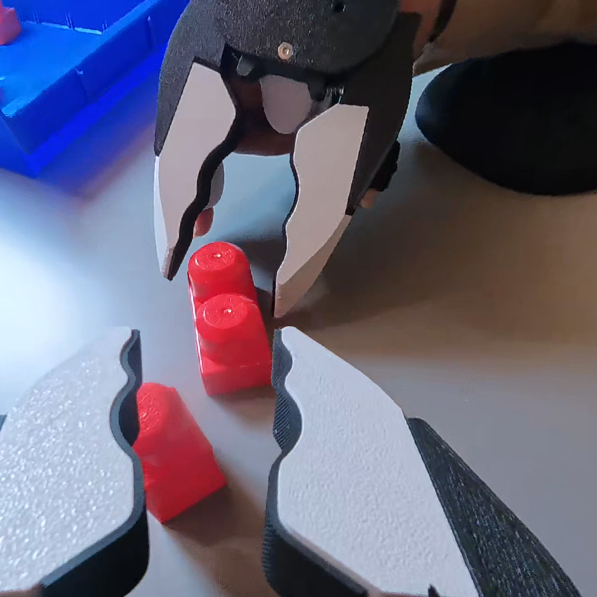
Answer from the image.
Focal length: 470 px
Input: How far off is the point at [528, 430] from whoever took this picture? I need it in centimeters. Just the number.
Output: 20.3
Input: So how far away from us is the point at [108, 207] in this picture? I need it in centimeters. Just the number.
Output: 29.4
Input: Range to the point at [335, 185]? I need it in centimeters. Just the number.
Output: 20.9
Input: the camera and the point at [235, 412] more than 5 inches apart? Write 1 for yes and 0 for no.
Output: 1
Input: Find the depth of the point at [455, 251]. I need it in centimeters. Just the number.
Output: 26.8
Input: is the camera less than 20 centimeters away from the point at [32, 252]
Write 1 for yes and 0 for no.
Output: 0
